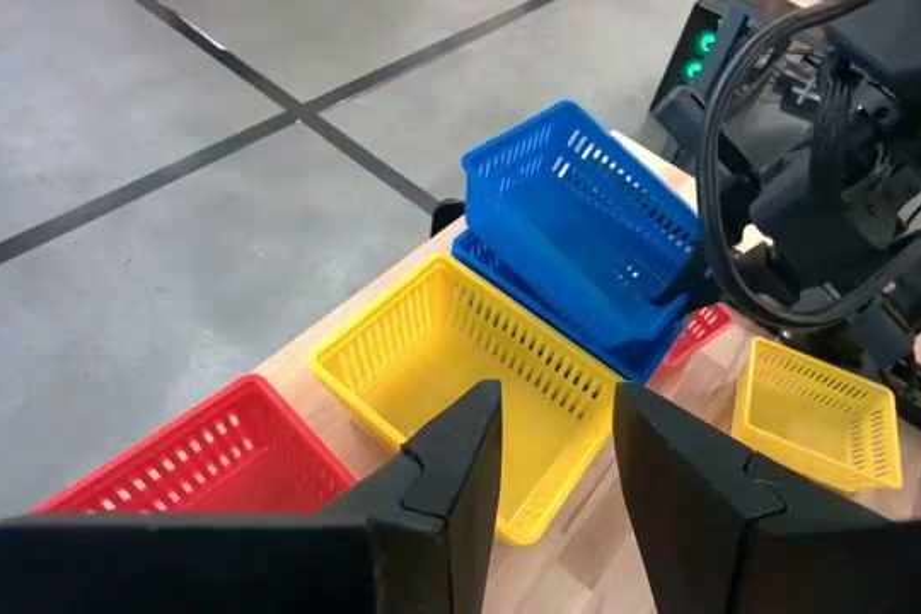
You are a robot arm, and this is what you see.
[request] Suppose the right side of the image were blacked out. Would the part of the blue basket at (633, 357) be hidden?
(A) yes
(B) no
[reply] A
[request] If the image were rotated a full 360 degrees, which side would the red basket at (234, 459) be on, right or left?
(A) right
(B) left
[reply] B
[request] To bring the blue basket at (633, 357) to the middle of the view, should the viewport pan left or right?
(A) right
(B) left
[reply] A
